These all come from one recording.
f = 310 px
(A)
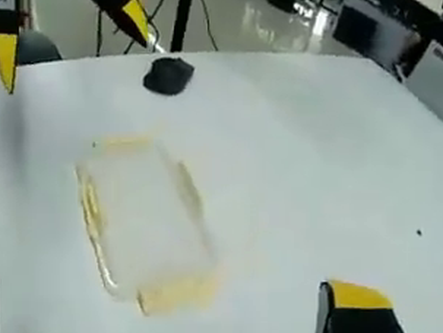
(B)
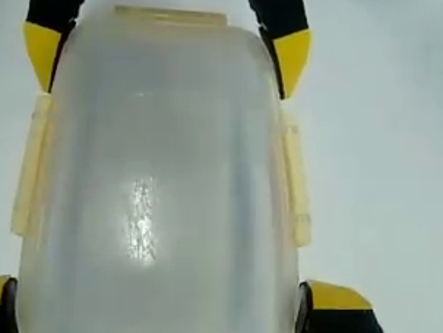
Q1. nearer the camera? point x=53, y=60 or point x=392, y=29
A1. Depth-wise, of point x=53, y=60 and point x=392, y=29, the nearer is point x=53, y=60.

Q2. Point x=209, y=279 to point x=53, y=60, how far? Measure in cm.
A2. A straight line from point x=209, y=279 to point x=53, y=60 would be 13.1 centimetres long.

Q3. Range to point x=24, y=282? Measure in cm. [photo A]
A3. In camera coordinates, point x=24, y=282 has a depth of 20.5 centimetres.

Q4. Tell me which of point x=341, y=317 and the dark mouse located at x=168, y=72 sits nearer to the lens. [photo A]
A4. Comparing how far point x=341, y=317 and the dark mouse located at x=168, y=72 are from the camera, the nearer is point x=341, y=317.

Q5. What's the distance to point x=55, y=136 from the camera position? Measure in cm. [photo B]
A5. The distance from the camera to point x=55, y=136 is 10.9 centimetres.

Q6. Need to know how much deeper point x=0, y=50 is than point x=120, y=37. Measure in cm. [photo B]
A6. Along the optical axis, point x=0, y=50 is offset behind point x=120, y=37 by 6.9 centimetres.

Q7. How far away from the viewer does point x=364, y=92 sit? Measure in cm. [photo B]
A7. Point x=364, y=92 has a depth from the camera of 27.3 centimetres.

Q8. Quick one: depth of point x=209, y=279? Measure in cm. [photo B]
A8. The camera depth at point x=209, y=279 is 10.2 centimetres.

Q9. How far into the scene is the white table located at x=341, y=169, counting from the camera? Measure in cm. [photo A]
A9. Judging by eye, the white table located at x=341, y=169 is 44.7 centimetres from the camera.

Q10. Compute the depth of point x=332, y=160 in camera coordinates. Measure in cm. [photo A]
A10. Point x=332, y=160 appears at a camera distance of 45.9 centimetres.

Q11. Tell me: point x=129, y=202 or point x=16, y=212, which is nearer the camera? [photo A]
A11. Of point x=129, y=202 and point x=16, y=212, the shallower in depth is point x=16, y=212.

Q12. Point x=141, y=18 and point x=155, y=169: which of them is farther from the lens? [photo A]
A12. As for point x=141, y=18 and point x=155, y=169, the farther away is point x=155, y=169.

